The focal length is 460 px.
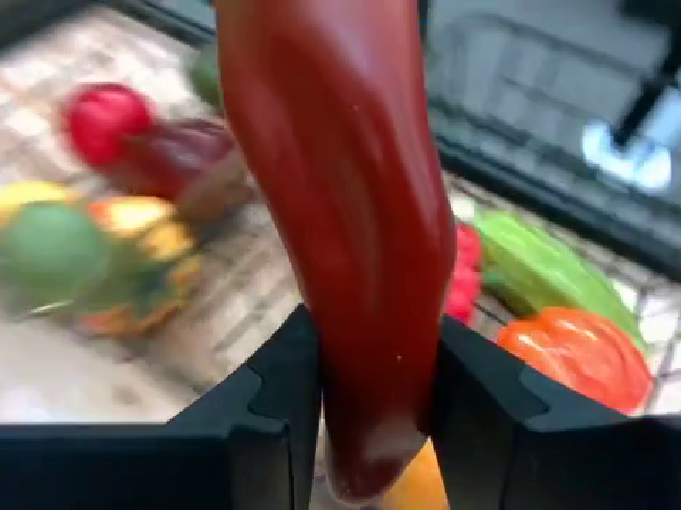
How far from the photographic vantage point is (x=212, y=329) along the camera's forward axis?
0.305m

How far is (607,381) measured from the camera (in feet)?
0.697

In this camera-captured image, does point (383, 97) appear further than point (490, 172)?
No

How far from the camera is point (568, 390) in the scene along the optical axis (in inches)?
2.65

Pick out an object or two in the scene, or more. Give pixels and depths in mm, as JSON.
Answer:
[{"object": "long red pepper", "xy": [338, 213], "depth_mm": 74}]

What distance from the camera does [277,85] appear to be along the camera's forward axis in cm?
6.8

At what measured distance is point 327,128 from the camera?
6.8cm

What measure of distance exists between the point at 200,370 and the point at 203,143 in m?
0.148

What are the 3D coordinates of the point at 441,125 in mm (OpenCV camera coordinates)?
(92, -118, 419)

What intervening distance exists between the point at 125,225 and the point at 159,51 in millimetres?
312

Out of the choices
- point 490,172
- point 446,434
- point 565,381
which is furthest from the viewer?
point 490,172

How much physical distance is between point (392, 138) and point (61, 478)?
0.056 m

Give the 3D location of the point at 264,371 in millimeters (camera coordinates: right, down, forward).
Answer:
(-12, 18, 72)

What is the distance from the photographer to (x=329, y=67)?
0.065 metres

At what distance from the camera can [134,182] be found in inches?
12.40

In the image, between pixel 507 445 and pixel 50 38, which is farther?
pixel 50 38

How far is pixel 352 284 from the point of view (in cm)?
7.9

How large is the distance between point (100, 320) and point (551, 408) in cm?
25.1
